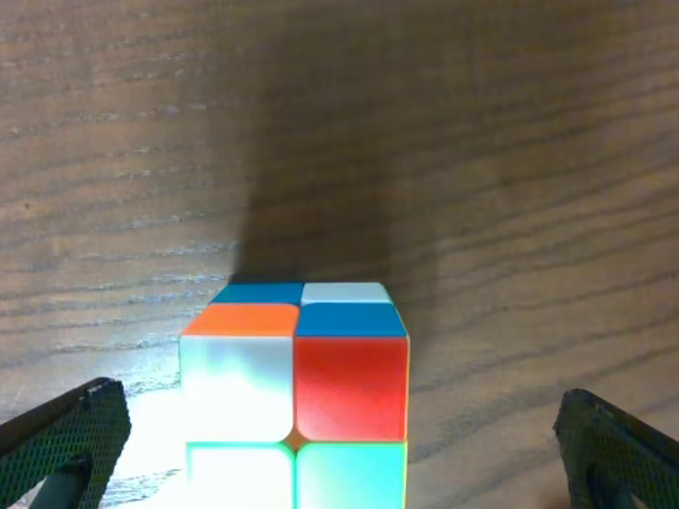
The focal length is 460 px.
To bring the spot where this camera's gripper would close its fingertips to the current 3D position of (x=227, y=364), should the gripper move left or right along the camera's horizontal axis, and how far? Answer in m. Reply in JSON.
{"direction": "left", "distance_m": 0.024}

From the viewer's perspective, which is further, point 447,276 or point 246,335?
point 447,276

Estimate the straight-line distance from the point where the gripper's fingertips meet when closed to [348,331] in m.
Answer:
0.019

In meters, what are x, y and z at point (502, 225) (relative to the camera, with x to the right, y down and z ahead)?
(0.052, -0.009, 0.145)

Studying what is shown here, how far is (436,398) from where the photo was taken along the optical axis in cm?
15.3

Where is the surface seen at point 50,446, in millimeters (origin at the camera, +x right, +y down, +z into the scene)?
(-47, 31, 74)

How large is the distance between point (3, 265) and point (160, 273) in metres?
0.050

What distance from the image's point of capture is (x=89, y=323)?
0.148 m

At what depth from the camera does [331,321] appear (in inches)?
4.22

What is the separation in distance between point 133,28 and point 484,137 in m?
0.110

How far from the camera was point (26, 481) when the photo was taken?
69 millimetres

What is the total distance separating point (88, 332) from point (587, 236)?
164mm

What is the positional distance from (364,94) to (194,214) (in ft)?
0.210

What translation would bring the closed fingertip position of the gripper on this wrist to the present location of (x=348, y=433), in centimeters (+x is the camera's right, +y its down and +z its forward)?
(0.3, 0.5, 0.6)

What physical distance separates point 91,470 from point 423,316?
0.100 metres

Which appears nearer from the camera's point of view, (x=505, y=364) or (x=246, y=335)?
(x=246, y=335)

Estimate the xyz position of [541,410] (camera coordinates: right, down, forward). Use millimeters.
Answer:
(68, 53, 154)

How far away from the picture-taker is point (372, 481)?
0.103m

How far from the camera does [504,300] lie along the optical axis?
0.149m

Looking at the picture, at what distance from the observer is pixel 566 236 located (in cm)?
14.6

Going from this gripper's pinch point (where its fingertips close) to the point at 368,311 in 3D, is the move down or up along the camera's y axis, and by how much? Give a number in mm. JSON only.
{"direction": "up", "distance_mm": 20}

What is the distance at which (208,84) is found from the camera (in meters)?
0.137

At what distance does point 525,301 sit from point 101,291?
137 mm

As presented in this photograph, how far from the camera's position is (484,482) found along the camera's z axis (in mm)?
158

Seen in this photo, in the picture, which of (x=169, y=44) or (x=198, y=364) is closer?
(x=198, y=364)
